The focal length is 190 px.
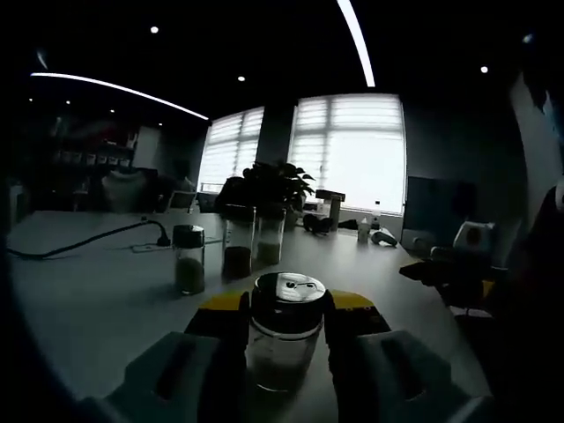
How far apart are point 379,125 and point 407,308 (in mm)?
2561

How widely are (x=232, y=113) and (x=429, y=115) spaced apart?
361.3 cm

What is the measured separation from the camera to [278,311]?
0.276ft

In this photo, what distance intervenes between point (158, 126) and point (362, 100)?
487.2cm

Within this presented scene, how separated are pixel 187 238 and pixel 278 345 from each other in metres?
0.175

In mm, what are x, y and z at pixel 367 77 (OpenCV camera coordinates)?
(965, -1611, 1678)

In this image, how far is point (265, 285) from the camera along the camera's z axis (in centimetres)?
9.8

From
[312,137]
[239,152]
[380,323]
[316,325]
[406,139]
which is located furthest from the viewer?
[239,152]

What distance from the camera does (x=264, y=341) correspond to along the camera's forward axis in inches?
3.43

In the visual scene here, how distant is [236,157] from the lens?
10.959 feet

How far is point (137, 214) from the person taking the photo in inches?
27.21

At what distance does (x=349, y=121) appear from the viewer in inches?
92.27

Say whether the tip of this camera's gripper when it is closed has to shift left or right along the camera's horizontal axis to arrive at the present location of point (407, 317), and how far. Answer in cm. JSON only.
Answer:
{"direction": "right", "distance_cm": 17.1}

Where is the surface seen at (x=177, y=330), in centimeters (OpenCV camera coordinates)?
(-10.9, 11.8, 13.0)

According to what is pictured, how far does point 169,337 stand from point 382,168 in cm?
249.8

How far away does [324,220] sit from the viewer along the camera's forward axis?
0.908 metres

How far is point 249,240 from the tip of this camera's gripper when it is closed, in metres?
0.194

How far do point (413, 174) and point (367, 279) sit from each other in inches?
85.10

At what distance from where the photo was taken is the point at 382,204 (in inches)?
83.29

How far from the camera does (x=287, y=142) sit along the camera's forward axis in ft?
9.055

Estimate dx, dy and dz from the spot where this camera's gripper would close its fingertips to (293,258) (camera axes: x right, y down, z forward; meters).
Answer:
(0.014, 0.071, 0.337)

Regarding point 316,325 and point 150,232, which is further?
point 150,232

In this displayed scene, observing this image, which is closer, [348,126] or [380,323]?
[380,323]

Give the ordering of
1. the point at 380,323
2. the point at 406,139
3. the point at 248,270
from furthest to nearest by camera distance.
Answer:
the point at 406,139, the point at 248,270, the point at 380,323

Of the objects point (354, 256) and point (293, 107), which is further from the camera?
point (293, 107)

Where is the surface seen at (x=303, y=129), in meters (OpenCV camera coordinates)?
(0.235, -1.253, 2.692)

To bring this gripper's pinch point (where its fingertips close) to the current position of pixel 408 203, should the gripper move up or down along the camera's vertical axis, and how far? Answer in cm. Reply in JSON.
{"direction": "up", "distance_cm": 13.3}
